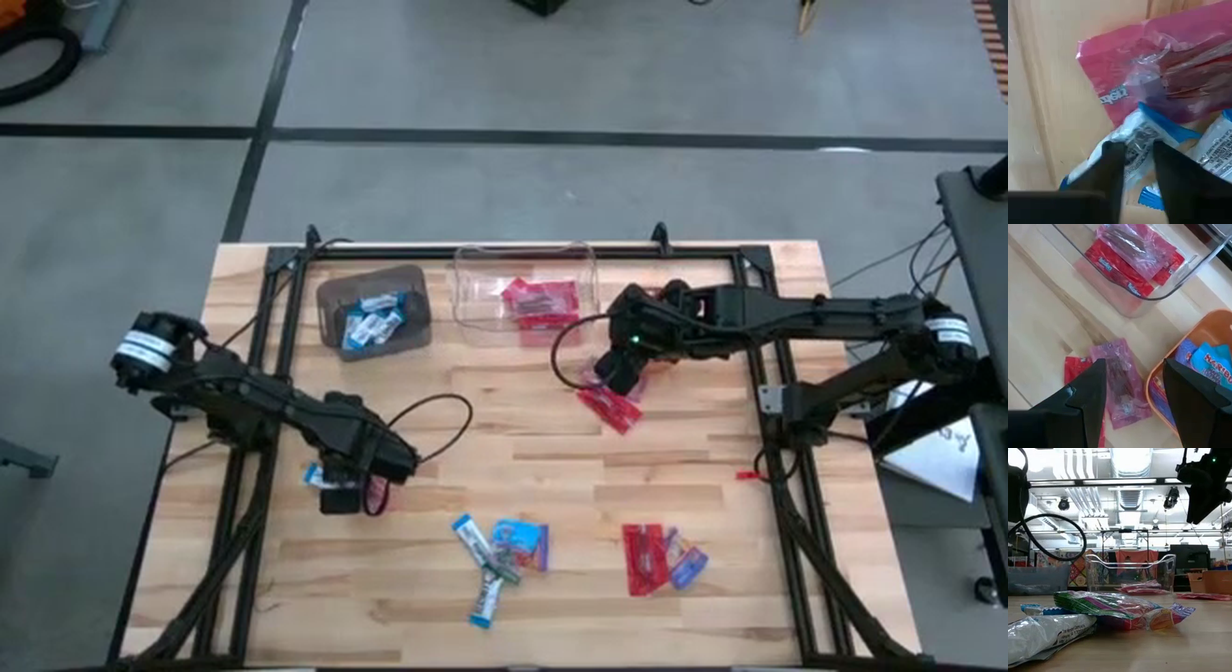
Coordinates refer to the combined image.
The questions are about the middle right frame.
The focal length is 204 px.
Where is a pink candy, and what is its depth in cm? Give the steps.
Pixel: (1122, 382)
Edge pixels: (1107, 342), (1133, 423)
Size in the image = √((1133 − 1107)² + (423 − 342)²) = 85 px
Real size ≈ 11.2 cm
Depth = focal length × real size / size in the image = 204 × 11.2 / 85 = 26.9 cm
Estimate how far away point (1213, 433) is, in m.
0.06
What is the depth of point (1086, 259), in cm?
29.9
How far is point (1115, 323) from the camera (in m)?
0.29
